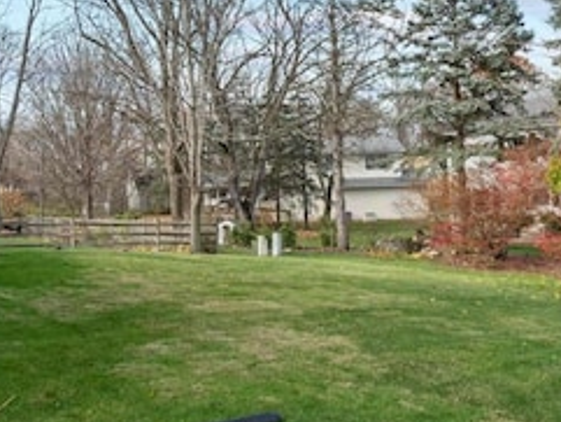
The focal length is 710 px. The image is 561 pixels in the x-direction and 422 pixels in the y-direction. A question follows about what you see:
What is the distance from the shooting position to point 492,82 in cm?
2172

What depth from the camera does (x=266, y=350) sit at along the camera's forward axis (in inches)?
208

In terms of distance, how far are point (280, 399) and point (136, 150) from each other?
97.4 feet

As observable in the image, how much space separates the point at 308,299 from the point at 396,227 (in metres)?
22.5

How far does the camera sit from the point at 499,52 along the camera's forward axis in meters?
21.9

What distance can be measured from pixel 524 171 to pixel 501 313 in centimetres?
849

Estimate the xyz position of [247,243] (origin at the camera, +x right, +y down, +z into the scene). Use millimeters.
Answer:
(-932, 940, 21064)

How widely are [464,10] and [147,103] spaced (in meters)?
10.4

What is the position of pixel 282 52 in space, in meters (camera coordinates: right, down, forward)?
(0.10, -5.09, 22.68)

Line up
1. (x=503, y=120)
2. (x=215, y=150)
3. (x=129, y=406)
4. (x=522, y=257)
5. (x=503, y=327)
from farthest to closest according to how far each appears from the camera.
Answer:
(x=215, y=150), (x=503, y=120), (x=522, y=257), (x=503, y=327), (x=129, y=406)

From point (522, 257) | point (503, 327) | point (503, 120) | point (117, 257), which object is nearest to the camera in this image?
point (503, 327)

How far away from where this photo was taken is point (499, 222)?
16.0m

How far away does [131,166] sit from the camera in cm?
3413

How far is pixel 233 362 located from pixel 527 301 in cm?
510

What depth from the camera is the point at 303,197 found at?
105 feet

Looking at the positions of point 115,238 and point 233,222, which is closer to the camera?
point 115,238

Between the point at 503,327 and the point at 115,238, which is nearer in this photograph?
the point at 503,327

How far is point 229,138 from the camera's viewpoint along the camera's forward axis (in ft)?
79.7

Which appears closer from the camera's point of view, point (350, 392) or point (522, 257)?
point (350, 392)

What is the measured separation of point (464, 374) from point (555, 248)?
10868mm

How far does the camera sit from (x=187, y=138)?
17.3 meters

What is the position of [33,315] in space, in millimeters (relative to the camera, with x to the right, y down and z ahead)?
(-2103, 890, 6199)

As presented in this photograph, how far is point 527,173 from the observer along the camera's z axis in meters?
15.2
